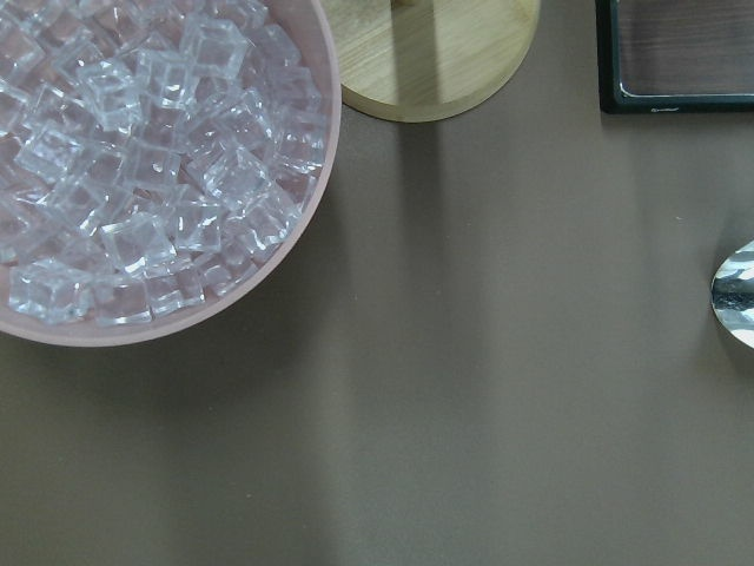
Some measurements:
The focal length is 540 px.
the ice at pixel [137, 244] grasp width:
1.1 in
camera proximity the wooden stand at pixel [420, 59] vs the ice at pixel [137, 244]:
the ice
